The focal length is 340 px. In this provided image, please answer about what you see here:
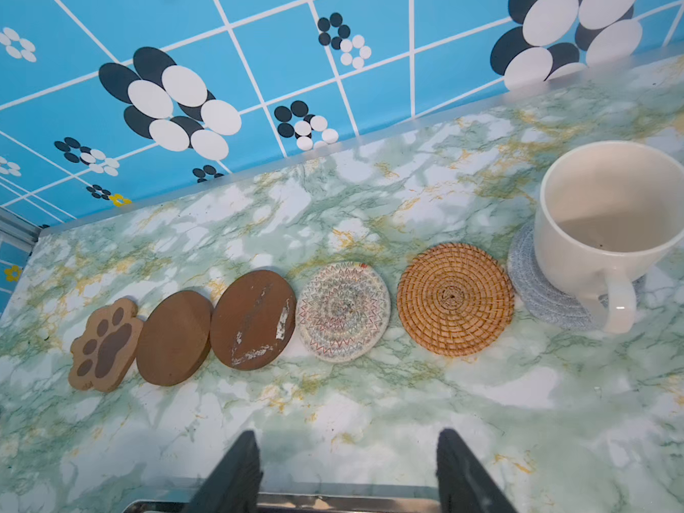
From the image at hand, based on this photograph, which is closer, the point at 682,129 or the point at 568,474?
the point at 568,474

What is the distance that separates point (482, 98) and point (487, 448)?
396 millimetres

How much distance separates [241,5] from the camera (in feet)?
1.221

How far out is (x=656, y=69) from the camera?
36.0 centimetres

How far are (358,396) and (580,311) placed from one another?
20.2 cm

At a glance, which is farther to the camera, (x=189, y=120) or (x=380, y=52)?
(x=189, y=120)

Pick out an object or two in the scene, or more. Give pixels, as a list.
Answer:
- cream cup (613, 232)

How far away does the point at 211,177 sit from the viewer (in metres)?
0.584

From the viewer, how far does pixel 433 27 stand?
38.5cm

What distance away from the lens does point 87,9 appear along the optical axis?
14.90 inches

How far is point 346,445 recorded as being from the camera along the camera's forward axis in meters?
0.306

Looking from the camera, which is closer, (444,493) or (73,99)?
(444,493)

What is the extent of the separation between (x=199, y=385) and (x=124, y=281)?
232 millimetres

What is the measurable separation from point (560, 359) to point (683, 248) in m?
0.136

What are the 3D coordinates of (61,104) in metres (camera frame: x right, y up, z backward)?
(-0.390, 0.198, -0.476)

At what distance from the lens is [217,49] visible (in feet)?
1.347

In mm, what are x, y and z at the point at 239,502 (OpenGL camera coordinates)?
(-22, -49, -74)

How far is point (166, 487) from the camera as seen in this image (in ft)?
1.142
